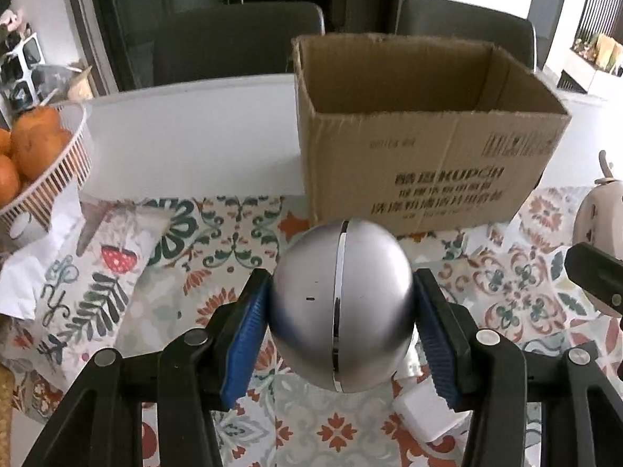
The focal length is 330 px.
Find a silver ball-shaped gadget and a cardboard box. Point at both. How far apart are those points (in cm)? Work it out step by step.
Silver ball-shaped gadget: pixel (343, 296), depth ≈ 9.6 cm
Cardboard box: pixel (422, 134), depth ≈ 21.7 cm
Offset across the image ≈ 9.2 cm
Depth offset = 21.7 - 9.6 = 12.1 cm
Distance = √(offset across the image² + depth offset²) = √(9.2² + 12.1²) = 15.2 cm
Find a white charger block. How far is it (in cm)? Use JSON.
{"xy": [424, 412], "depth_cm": 18.4}
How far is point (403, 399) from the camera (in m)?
0.193
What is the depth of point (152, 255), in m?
0.294
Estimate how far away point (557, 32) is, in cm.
216.1
